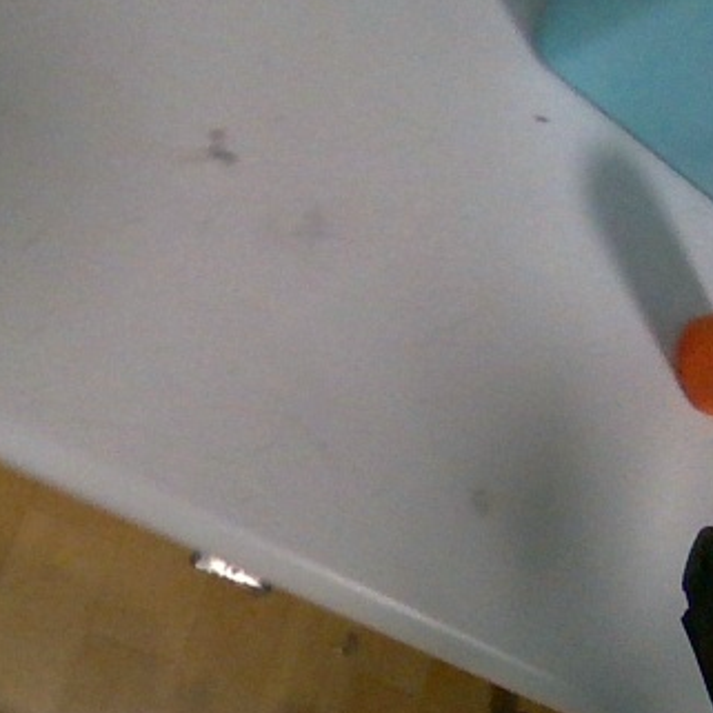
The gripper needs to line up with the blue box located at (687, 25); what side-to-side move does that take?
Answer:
16.0cm right.
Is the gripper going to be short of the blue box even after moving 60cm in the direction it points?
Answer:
No.
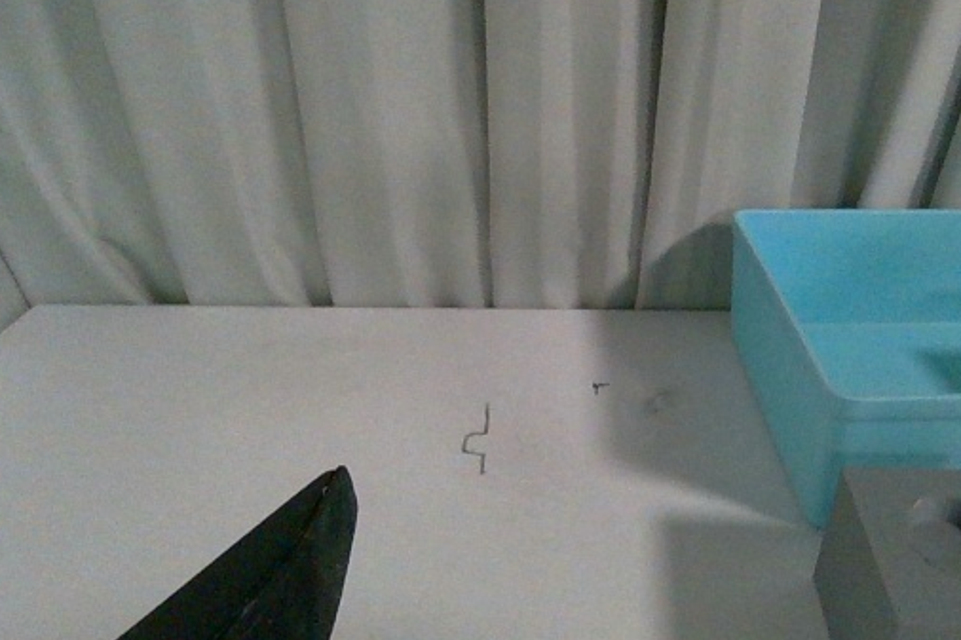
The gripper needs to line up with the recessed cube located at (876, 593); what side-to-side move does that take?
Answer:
11.5cm right.
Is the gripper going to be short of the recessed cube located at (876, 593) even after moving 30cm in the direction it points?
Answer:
No.
